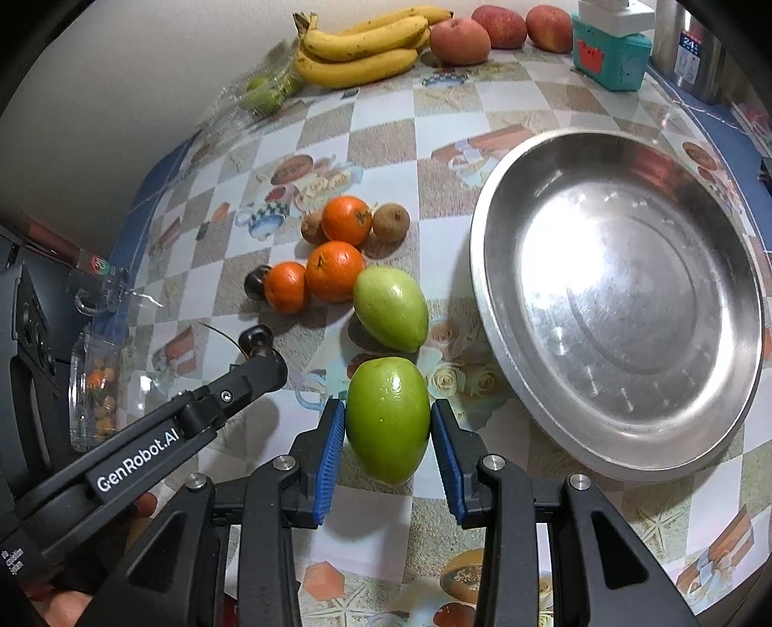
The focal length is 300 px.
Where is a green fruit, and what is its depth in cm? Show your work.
Pixel: (390, 303)
Endpoints: (390, 267), (390, 347)
Size in pixels = 347 - 267 = 80 px
Real size: about 4.5 cm
Distance = focal length * real size / size in pixels = 300 * 4.5 / 80 = 16.9 cm
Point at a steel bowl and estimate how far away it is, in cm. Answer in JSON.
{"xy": [617, 293], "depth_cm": 14.4}
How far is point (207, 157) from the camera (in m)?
0.354
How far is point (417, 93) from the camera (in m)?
0.235
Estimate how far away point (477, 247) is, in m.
0.148
